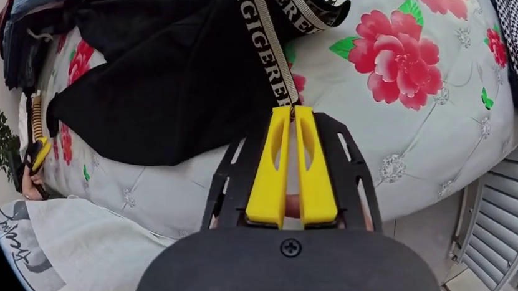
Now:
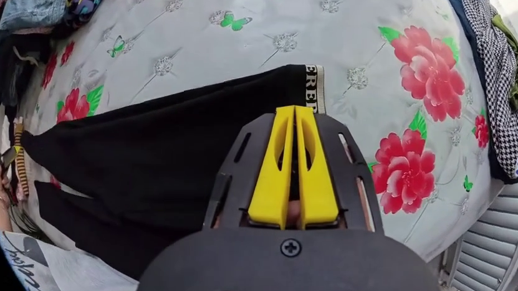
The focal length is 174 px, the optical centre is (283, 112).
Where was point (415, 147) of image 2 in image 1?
[409, 31]
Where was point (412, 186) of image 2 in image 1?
[412, 75]
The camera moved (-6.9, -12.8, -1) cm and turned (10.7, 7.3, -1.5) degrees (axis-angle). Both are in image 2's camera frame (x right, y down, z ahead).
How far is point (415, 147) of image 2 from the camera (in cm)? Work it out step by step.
Same point in image 1: (409, 31)
Lens distortion: too large to triangulate
Estimated depth: about 23.9 cm
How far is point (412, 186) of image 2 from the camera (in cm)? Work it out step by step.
Same point in image 1: (412, 75)
Lens distortion: too large to triangulate
Estimated depth: about 22.4 cm
